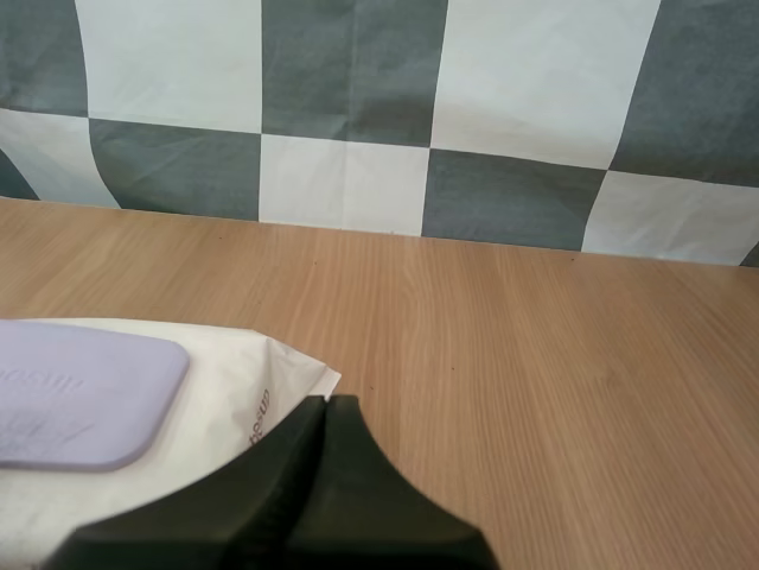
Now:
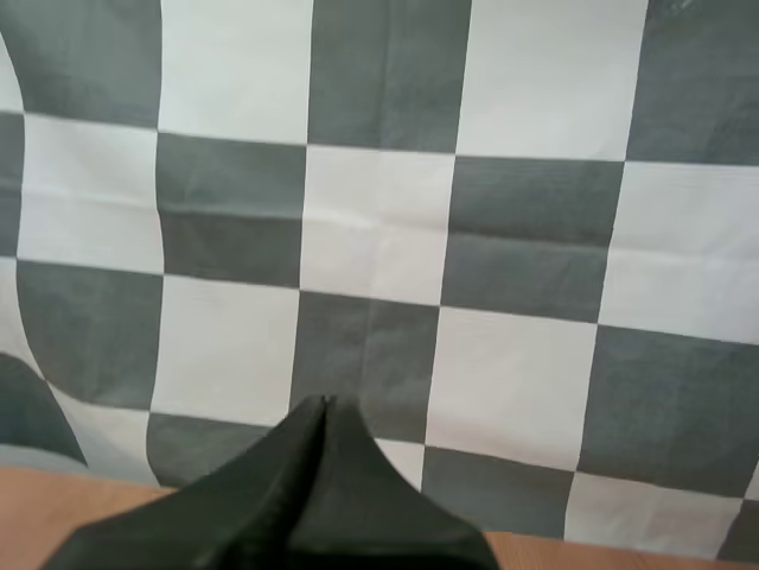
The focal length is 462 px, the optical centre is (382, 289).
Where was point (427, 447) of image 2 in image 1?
[433, 150]
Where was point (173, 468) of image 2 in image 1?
[134, 187]
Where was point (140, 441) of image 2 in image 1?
[87, 157]
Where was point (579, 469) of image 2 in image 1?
[612, 167]
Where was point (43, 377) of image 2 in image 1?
out of view
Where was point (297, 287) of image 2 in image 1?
out of view
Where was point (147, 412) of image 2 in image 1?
[85, 118]
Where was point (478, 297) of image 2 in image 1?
out of view
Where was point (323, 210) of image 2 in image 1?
out of view
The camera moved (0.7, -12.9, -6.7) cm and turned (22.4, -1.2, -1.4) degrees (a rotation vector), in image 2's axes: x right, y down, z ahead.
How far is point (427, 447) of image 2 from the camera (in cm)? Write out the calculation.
Same point in image 1: (433, 150)
Lens distortion: small
With the camera's turn undone = (433, 150) rotated by (-22.4, 1.2, 1.4) degrees = (442, 336)
Parallax in y = 336 - 447 = -111 px
Pixels from centre = 336 - 289 = 47 px
Depth = (focal length * move down - pixels from centre * move ahead) / parallax = (462 * (-12.9) - 47 * (-6.7)) / (-111) = (-5959.8 - (-314.9)) / (-111) = -5644.9 / (-111) = 50.9 cm
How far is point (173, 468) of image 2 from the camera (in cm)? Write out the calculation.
Same point in image 1: (134, 187)
Lens distortion: small
With the camera's turn undone = (134, 187) rotated by (-22.4, 1.2, 1.4) degrees = (149, 364)
Parallax in y = 364 - 468 = -104 px
Pixels from centre = 364 - 289 = 75 px
Depth = (focal length * move down - pixels from centre * move ahead) / parallax = (462 * (-12.9) - 75 * (-6.7)) / (-104) = (-5959.8 - (-502.5)) / (-104) = -5457.3 / (-104) = 52.5 cm
